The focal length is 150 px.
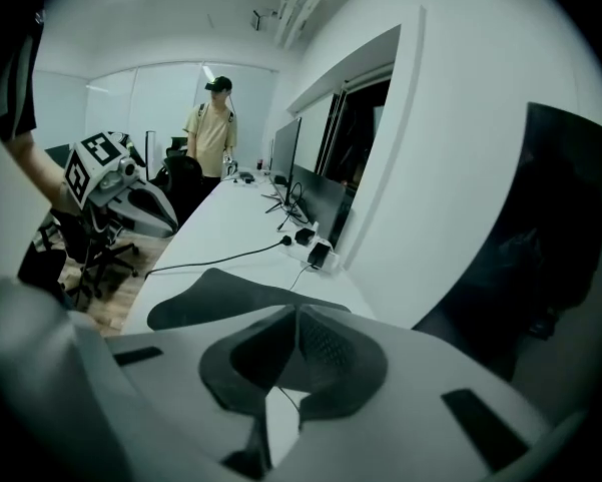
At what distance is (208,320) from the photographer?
0.27 m

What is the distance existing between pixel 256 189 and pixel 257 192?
84 mm

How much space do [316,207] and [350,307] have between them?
1.564 feet

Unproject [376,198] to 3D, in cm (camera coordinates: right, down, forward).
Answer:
(26.2, -14.5, 48.2)

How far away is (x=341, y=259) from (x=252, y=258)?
37.2 centimetres

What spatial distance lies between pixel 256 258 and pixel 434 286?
1.623ft

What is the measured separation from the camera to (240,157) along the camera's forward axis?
206.1cm

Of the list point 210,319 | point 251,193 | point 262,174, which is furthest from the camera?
point 262,174

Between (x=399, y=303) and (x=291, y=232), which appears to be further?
(x=291, y=232)

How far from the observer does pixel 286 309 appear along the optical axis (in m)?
0.10

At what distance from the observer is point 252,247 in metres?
0.53

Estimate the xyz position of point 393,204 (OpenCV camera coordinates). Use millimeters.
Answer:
(293, -113, 429)

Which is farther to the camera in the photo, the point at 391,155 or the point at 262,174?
the point at 262,174

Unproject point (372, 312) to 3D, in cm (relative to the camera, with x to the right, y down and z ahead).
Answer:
(20.3, 20.6, 39.1)

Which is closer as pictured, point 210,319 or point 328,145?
point 210,319

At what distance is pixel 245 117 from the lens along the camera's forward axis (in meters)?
1.75

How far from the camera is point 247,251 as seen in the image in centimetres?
50.2

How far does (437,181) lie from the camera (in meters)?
0.29

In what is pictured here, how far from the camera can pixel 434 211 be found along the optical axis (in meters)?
0.30

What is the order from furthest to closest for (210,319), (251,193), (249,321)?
(251,193)
(210,319)
(249,321)

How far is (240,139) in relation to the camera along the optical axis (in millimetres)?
1913

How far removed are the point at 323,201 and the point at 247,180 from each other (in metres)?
0.82

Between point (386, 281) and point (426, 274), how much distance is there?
12.8cm
